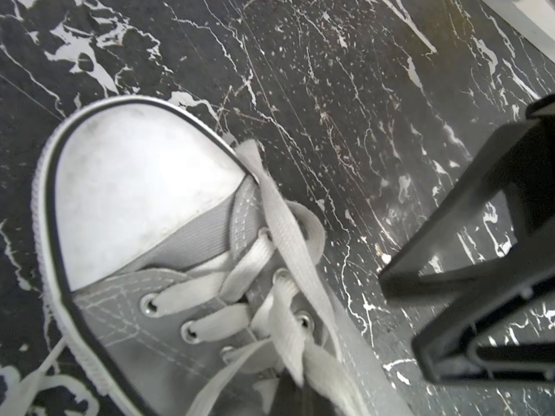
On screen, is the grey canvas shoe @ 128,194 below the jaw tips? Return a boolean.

false

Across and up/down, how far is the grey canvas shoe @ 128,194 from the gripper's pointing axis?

left 60 millimetres, then up 48 millimetres

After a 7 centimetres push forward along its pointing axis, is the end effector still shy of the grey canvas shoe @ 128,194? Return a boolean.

false

